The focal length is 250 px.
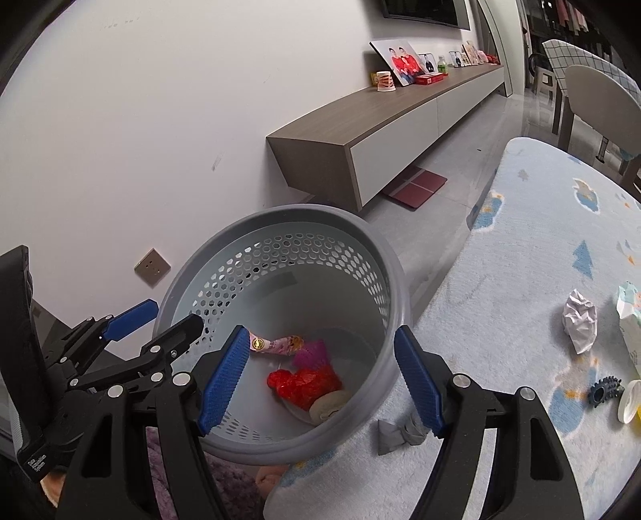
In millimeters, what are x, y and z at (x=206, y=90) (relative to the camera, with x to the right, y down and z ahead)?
(-307, -490, 468)

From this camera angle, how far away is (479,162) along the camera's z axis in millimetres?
945

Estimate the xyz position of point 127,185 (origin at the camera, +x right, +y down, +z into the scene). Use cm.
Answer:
(-49.6, -22.6, 45.2)

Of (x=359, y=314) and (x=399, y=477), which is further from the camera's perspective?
(x=359, y=314)

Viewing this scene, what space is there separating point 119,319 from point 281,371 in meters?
0.286

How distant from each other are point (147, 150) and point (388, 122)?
63.7 cm

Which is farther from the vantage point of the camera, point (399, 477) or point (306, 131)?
point (306, 131)

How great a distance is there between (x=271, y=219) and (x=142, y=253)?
52.5cm

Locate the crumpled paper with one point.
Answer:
(580, 320)

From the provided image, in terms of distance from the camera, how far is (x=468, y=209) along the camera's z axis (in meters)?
0.794

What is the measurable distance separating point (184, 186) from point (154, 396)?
0.661 metres

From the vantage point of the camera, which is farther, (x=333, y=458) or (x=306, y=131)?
(x=306, y=131)

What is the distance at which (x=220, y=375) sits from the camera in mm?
81

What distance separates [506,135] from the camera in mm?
1083

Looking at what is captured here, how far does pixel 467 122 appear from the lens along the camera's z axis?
1226mm

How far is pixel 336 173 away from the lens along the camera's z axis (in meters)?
0.588

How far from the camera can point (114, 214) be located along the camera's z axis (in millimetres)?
457

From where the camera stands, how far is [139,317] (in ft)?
0.546

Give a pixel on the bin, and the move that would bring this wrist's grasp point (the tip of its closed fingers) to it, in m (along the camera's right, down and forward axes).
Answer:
[224,448], offset (-0.070, 0.089, 0.004)
